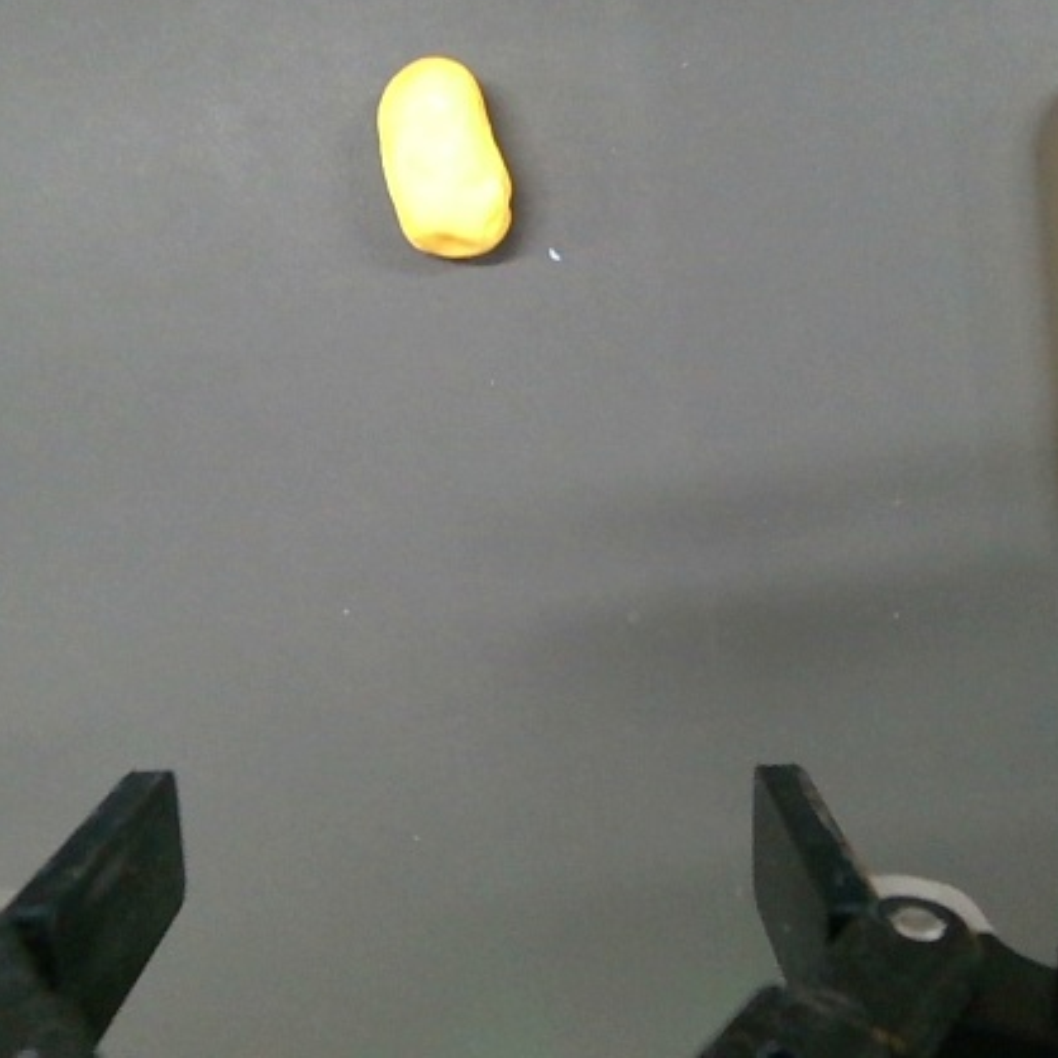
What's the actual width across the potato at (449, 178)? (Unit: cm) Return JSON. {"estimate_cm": 5.4}
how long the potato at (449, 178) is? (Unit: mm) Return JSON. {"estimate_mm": 95}
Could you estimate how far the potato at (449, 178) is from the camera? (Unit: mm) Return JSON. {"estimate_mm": 458}
